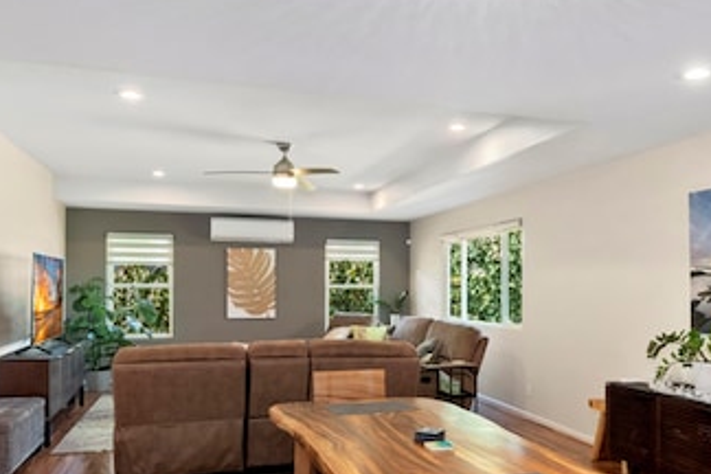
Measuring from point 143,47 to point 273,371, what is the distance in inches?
87.9

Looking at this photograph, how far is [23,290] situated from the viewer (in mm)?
6312

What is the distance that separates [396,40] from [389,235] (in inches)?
275

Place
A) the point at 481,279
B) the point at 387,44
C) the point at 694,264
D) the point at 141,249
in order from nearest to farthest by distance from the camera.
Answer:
the point at 387,44 < the point at 694,264 < the point at 481,279 < the point at 141,249

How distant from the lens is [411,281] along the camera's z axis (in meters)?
9.68

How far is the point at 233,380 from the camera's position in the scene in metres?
4.26

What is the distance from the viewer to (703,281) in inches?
159

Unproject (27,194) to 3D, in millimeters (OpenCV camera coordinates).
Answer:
(-3232, -378, 6652)

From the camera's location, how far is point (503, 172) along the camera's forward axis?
5.86 m

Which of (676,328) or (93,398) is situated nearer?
(676,328)

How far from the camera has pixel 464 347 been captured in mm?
6566

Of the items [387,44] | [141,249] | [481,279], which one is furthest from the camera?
[141,249]

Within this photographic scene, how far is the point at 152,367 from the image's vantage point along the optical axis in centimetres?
416

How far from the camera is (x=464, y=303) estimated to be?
7999mm

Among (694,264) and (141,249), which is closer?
(694,264)

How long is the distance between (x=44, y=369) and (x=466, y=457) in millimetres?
4337

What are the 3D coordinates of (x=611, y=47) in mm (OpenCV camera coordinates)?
(1122, -813, 2820)

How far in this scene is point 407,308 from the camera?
31.5ft

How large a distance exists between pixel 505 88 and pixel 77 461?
4.09 meters

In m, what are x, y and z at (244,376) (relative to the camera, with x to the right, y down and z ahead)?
(-0.74, 0.96, 4.28)

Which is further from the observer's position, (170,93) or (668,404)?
(170,93)

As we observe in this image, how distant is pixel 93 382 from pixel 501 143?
621 cm

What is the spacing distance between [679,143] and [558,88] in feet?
5.10
